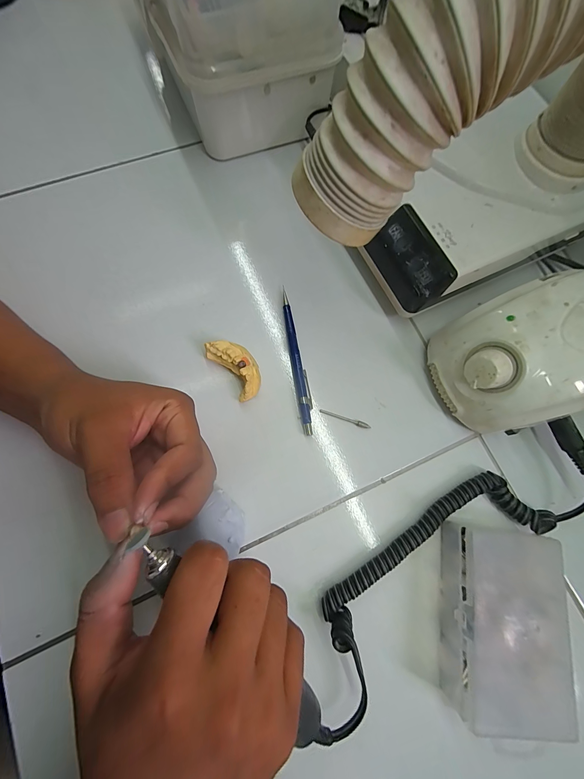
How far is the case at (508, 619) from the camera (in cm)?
20.5
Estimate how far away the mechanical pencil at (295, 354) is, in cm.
26.1
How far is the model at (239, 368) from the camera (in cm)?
25.1
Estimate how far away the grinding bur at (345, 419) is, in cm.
25.4
